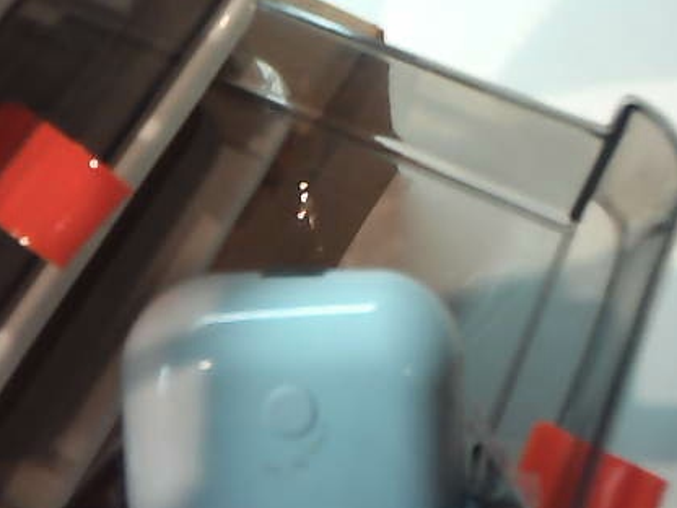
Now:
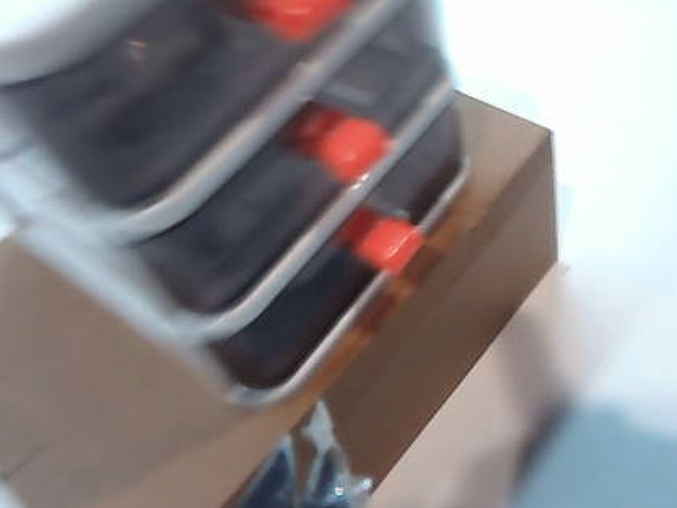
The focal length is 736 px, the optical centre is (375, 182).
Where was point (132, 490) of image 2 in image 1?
out of view
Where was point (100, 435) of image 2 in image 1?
out of view
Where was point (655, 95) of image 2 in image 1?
out of view
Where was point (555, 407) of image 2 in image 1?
hidden
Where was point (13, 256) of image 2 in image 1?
out of view
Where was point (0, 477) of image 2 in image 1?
out of view
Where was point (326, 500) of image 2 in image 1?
on the gripper
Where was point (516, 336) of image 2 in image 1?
hidden
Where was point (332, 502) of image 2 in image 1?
on the gripper
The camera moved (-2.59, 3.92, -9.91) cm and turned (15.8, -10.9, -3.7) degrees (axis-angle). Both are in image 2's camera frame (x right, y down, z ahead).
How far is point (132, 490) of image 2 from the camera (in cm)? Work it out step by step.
In image 1: out of view, so can't triangulate
Depth by eye ≈ 24.0 cm
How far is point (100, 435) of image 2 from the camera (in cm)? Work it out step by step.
In image 1: out of view, so can't triangulate
Depth by eye ≈ 25.4 cm
